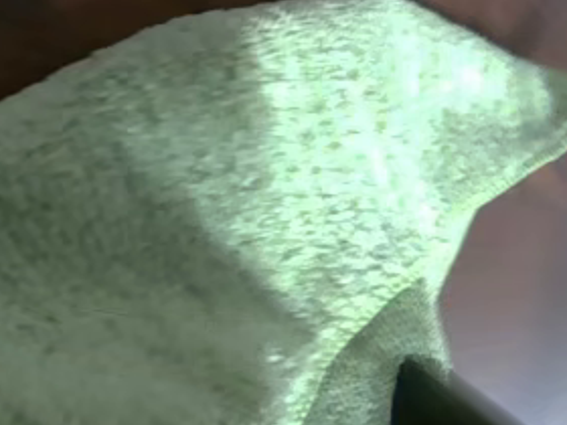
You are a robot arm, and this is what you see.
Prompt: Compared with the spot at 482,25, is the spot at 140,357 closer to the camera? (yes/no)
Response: yes

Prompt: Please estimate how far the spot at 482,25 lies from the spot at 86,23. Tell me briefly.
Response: approx 7.0 inches

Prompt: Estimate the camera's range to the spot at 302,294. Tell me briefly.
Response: Close to 5.8 inches.

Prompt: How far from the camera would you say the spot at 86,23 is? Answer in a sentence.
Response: Its depth is about 4.9 inches.

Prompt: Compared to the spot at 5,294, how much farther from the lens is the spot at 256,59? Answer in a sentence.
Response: That's about 1.5 inches.

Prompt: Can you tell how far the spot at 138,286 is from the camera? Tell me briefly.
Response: Maybe 4.7 inches.

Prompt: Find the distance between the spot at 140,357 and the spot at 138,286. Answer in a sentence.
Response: I'd say 0.5 inches.

